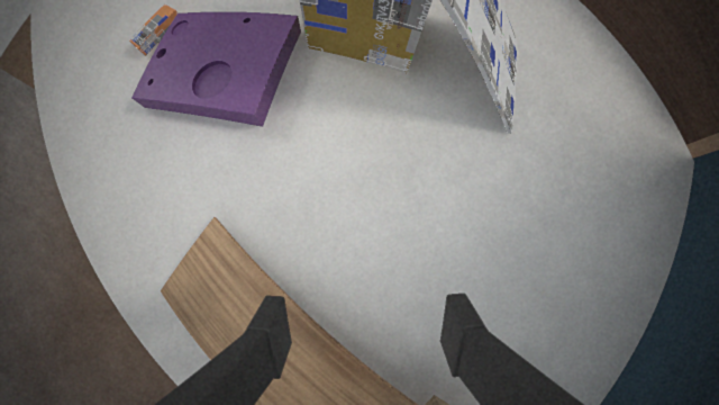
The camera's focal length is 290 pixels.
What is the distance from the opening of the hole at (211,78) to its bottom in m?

0.005

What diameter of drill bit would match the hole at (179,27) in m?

0.018

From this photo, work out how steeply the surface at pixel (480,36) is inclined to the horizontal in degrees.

48

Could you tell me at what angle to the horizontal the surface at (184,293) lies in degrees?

12

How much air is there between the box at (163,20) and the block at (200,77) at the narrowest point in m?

0.016

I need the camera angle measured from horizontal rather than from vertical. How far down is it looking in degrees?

82

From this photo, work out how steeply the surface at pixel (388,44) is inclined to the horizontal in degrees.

90

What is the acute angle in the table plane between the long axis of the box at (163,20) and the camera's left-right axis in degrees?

52

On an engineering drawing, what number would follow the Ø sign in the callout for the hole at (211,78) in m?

0.034

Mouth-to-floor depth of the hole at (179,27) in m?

0.003

